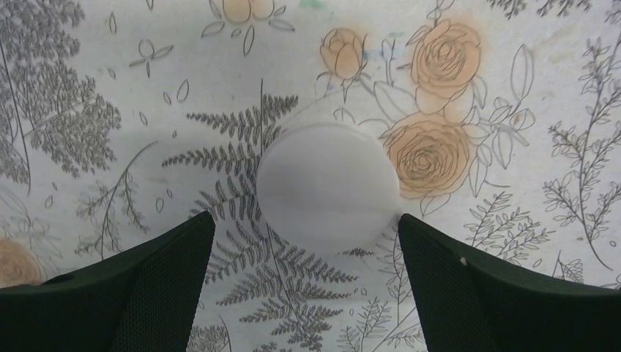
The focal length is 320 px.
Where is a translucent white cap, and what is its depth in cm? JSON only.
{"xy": [329, 199], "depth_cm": 14.2}
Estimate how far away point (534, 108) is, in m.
0.126
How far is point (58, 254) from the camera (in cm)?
17.5
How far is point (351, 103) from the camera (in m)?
0.130
